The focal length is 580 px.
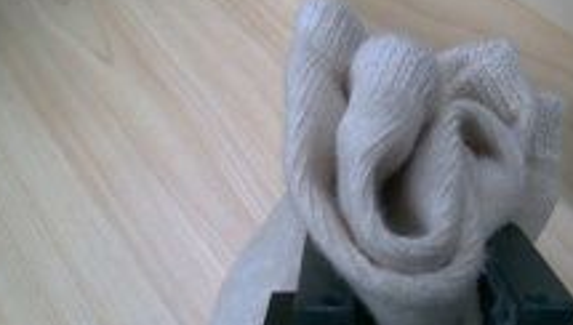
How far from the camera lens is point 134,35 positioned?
271mm

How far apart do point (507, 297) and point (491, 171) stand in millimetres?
20

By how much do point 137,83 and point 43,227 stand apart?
0.239ft

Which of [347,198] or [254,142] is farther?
[254,142]

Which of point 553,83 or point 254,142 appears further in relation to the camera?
point 254,142

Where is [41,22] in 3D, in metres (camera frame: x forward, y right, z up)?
(0.303, -0.117, 0.067)

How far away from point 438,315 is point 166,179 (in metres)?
0.173

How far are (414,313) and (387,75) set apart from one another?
0.032 m

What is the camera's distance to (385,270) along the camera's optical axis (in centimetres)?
7.6

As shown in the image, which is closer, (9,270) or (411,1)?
(411,1)

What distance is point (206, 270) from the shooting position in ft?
0.705

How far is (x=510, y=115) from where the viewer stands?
85 mm

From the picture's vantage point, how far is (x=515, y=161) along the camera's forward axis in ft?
0.275

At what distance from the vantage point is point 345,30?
0.278 feet

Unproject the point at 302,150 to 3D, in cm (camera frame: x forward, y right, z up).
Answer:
(8.1, 0.2, 0.2)

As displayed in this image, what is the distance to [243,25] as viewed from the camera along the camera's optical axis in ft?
0.804

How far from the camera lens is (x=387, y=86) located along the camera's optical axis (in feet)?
0.255
